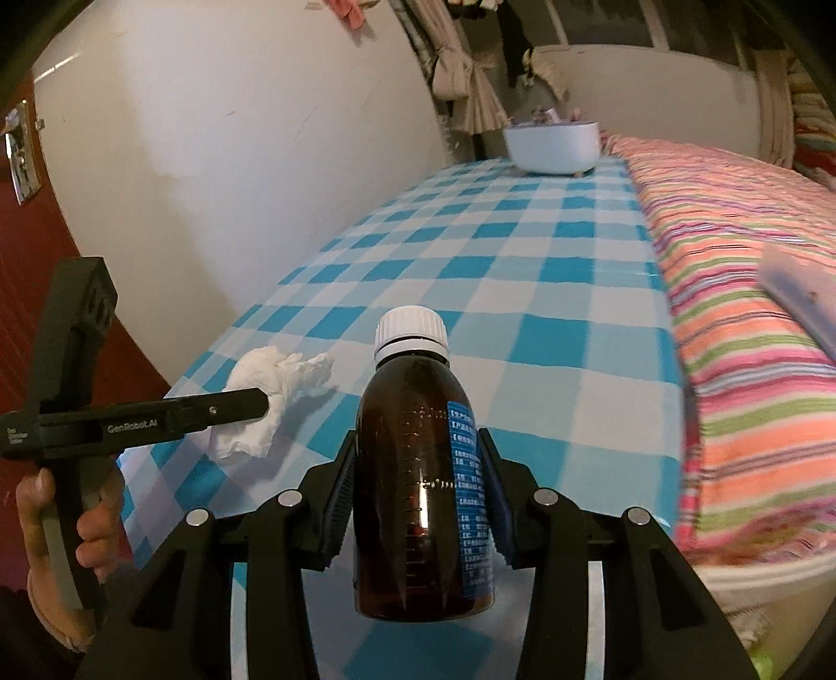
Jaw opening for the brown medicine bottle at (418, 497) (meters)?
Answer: 0.038 m, roughly.
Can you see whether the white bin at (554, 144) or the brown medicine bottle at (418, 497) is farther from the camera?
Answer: It's the white bin.
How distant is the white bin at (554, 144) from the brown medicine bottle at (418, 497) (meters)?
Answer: Best guess: 0.675 m.
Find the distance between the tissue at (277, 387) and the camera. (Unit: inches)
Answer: Maybe 7.5 in.
